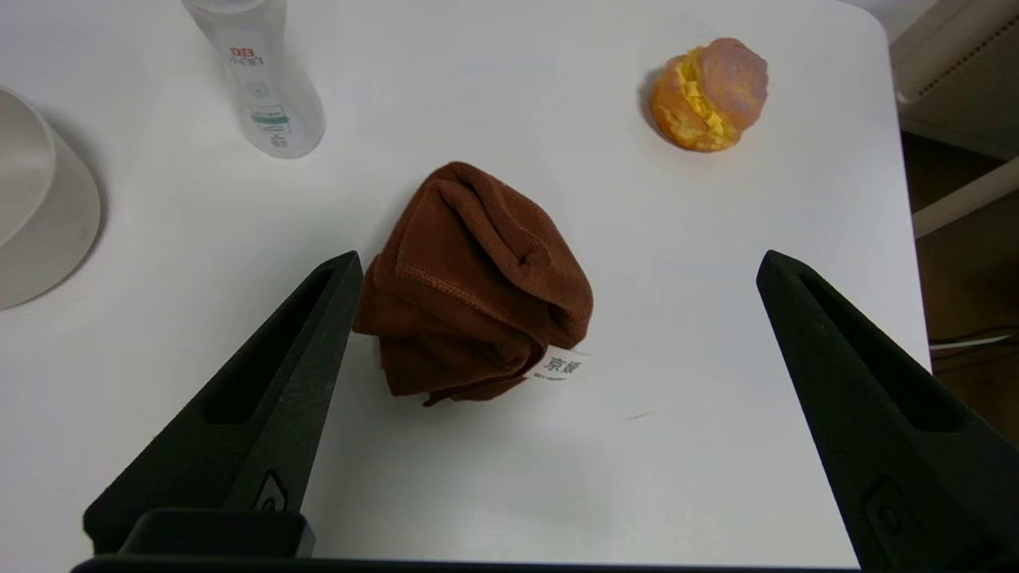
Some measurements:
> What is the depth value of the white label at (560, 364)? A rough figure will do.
It's 283mm away.
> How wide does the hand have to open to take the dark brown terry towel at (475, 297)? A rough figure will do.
103mm, roughly.
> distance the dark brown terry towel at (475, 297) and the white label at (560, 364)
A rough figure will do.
About 70mm apart.
